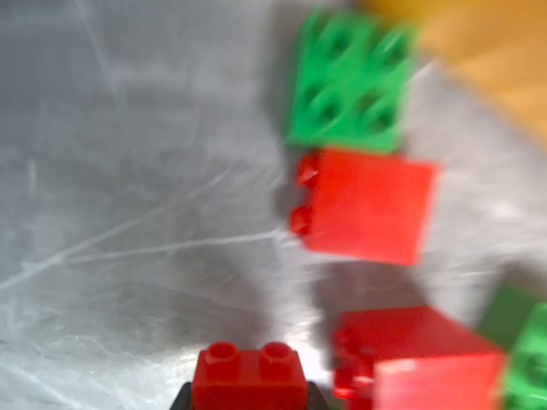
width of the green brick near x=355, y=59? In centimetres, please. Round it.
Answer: About 3 centimetres, judging by the image.
